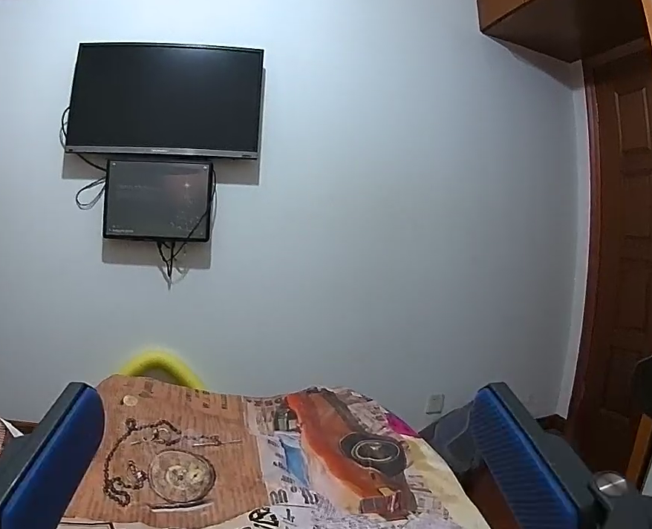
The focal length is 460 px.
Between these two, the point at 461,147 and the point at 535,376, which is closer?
the point at 461,147

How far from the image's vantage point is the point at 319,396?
112.7 centimetres

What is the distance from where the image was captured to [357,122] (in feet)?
5.875

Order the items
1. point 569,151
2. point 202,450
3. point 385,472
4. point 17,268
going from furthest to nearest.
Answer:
point 569,151
point 17,268
point 385,472
point 202,450

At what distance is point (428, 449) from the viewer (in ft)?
3.191

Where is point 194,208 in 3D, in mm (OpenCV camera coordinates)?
(-461, -197, 1560)

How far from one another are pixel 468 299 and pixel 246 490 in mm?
1493

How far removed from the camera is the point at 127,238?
1.511m

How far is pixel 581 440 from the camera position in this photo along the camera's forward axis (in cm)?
198.7

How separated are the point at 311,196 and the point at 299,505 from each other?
1251 millimetres

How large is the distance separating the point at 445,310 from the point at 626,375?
3.209 ft

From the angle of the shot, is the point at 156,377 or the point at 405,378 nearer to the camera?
the point at 156,377

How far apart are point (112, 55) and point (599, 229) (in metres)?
2.327

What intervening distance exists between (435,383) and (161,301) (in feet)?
4.047

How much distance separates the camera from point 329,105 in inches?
69.04

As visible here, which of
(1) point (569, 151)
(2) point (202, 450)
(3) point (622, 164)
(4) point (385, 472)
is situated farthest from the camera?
(1) point (569, 151)

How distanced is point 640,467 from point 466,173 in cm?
139.8

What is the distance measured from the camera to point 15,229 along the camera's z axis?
1437 mm

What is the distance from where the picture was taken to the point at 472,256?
1.982m

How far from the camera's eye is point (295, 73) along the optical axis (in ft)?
5.601

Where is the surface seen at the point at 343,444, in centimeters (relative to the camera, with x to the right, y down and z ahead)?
(4.4, 40.6, 97.4)

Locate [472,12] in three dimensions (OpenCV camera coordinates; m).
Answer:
(0.746, -1.228, 1.924)
